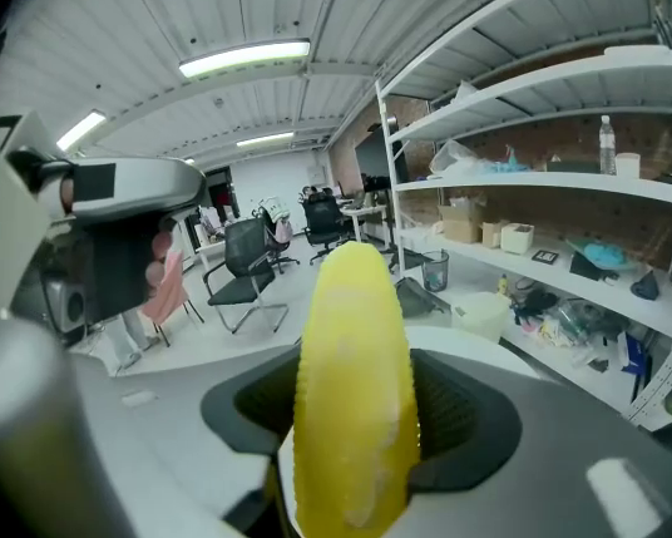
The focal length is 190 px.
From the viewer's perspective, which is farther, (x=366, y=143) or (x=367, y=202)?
(x=367, y=202)

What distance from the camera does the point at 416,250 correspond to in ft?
7.830

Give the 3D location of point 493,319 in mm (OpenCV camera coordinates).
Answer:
(724, 250, 694)

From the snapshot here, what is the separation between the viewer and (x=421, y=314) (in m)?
1.377

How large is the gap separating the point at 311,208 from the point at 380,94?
6.715 feet

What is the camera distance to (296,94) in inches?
91.20

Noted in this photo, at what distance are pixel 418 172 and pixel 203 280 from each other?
7.995 ft

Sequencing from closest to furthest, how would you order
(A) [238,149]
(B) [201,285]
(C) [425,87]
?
(C) [425,87] → (B) [201,285] → (A) [238,149]

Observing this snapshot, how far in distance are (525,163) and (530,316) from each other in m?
1.009

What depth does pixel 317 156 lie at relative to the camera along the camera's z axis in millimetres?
4850

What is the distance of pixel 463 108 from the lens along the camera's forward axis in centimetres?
61.8

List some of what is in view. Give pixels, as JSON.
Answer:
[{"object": "cob", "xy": [347, 416]}]

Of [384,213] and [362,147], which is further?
[384,213]

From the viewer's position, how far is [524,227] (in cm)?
70.8

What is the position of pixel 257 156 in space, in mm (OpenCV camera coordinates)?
(-2146, -2932, 4385)

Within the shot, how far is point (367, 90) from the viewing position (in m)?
1.959

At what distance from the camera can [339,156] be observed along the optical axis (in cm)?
421.8

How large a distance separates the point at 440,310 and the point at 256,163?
561.4 cm
